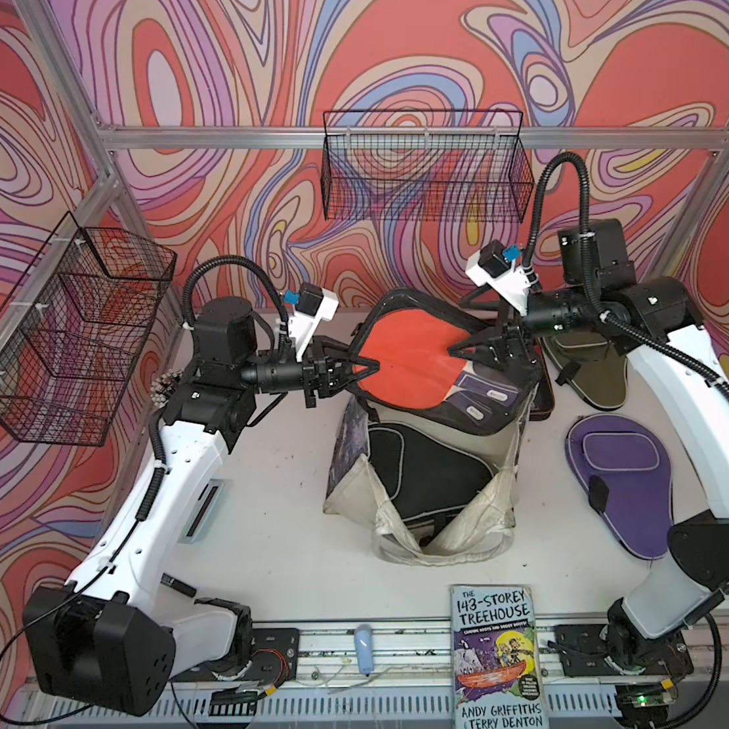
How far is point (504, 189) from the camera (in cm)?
92.1
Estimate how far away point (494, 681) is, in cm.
70.3
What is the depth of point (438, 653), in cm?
76.4
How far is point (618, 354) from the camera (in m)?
0.512
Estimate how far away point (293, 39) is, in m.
0.810
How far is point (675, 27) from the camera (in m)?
0.799
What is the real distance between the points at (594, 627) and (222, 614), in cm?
56.9
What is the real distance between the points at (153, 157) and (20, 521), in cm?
68.4
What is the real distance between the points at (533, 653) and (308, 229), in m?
0.911
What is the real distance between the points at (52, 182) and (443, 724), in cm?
105.0
